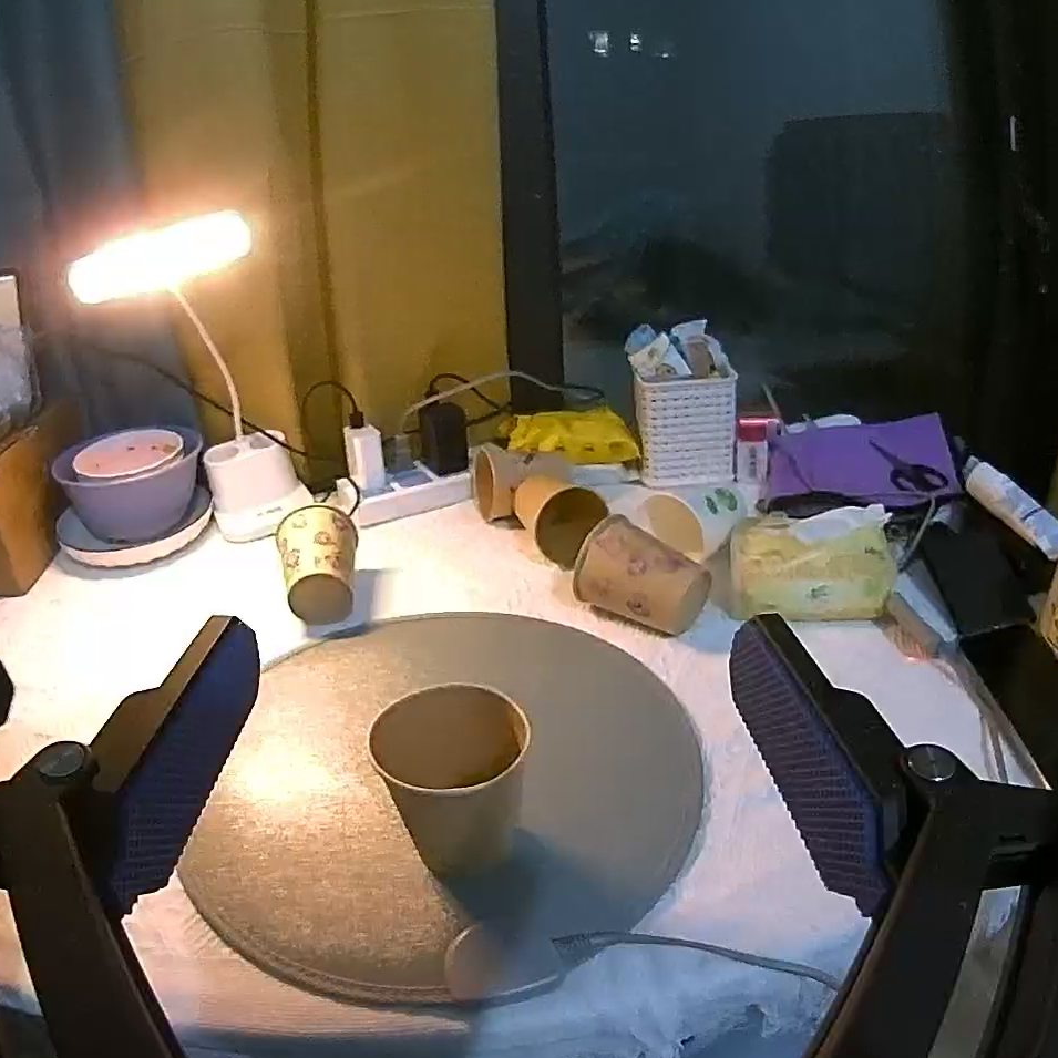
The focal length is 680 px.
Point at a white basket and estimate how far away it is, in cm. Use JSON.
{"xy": [681, 420], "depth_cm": 66.9}
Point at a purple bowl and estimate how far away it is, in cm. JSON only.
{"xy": [122, 510], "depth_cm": 58.6}
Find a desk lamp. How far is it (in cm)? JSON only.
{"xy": [252, 474], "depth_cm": 67.6}
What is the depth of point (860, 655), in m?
0.409
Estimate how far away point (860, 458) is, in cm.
61.8
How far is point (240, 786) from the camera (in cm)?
34.9
